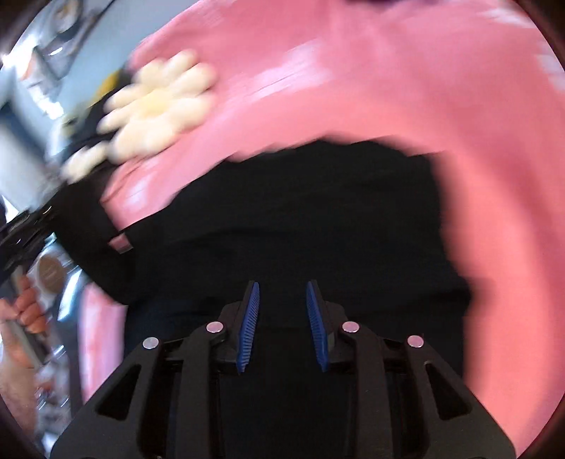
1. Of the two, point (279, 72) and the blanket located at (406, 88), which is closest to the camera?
The blanket located at (406, 88)
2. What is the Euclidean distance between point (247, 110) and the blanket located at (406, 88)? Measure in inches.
13.9 in
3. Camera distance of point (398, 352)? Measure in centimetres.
6.5 cm
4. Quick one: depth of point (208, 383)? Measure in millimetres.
50 mm
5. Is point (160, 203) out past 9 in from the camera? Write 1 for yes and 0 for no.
1
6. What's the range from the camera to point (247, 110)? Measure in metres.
0.459 m
